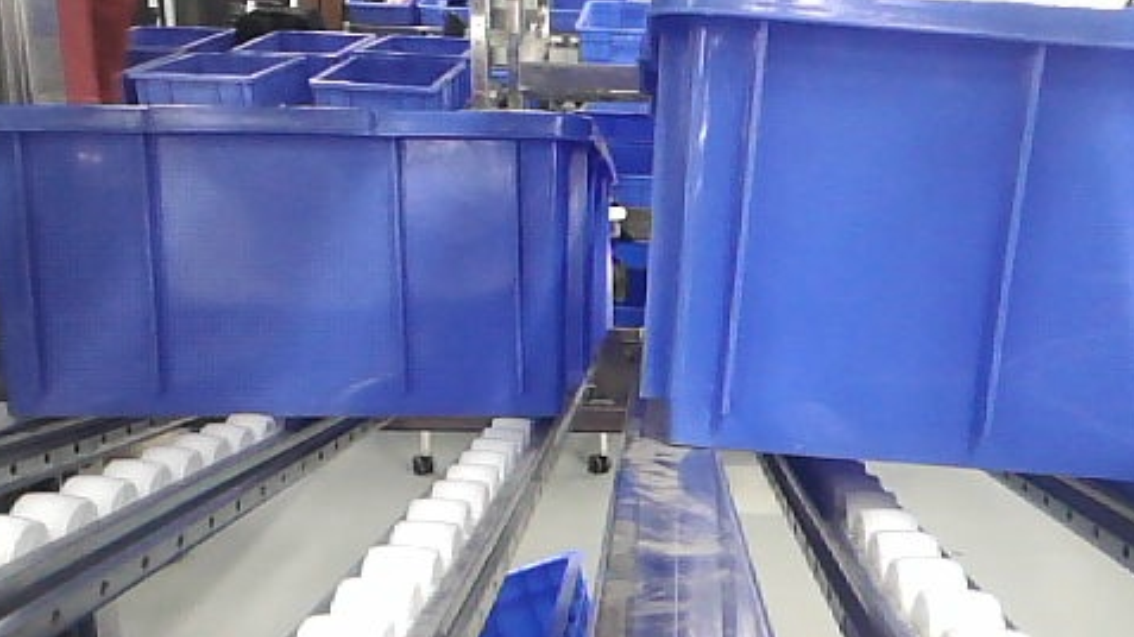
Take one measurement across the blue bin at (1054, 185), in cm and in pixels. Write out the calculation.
Physical size ≈ 17.4 cm
Endpoints: (1030, 471), (1070, 7)
Apparent size = √((1070 − 1030)² + (471 − 7)²) = 466 px
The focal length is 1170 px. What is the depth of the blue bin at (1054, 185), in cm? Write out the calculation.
Depth = focal length × physical size / apparent size = 1170 × 17.4 / 466 = 43.7 cm
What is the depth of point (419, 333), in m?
0.689
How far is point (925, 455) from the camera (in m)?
0.460
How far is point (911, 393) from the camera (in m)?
0.459
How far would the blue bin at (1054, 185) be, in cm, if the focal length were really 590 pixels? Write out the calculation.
Depth = focal length × physical size / apparent size = 590 × 17.4 / 466 = 22.0 cm
